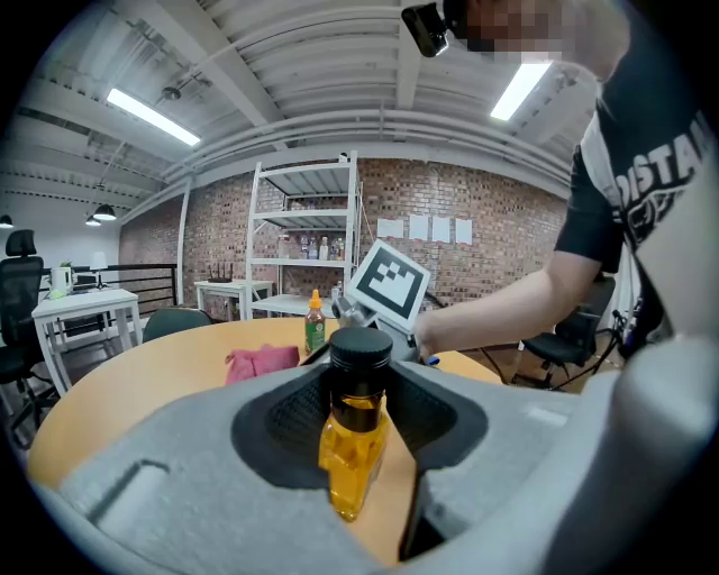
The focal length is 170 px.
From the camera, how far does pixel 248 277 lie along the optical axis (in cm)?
141.8

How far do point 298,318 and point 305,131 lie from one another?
2142mm

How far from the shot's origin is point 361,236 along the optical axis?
6.363 feet

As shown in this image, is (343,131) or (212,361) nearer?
(212,361)

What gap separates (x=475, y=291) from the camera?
1857 mm

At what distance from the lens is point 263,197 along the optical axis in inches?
79.49

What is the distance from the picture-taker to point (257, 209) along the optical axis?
2039 mm

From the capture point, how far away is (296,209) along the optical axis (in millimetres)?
1990

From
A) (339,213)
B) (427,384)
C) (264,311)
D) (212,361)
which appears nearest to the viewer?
(427,384)

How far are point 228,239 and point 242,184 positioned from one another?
854mm

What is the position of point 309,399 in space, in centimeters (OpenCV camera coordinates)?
(-2.5, 5.9, 7.4)

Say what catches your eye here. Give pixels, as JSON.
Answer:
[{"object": "black cap", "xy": [361, 350]}]

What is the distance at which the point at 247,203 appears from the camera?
2040 millimetres

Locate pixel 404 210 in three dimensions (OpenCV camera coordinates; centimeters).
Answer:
(53.9, -85.2, 186.3)

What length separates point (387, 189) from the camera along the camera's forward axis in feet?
6.103

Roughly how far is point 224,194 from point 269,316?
2.049m

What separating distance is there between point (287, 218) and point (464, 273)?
204.5cm

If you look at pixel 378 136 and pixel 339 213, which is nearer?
pixel 339 213
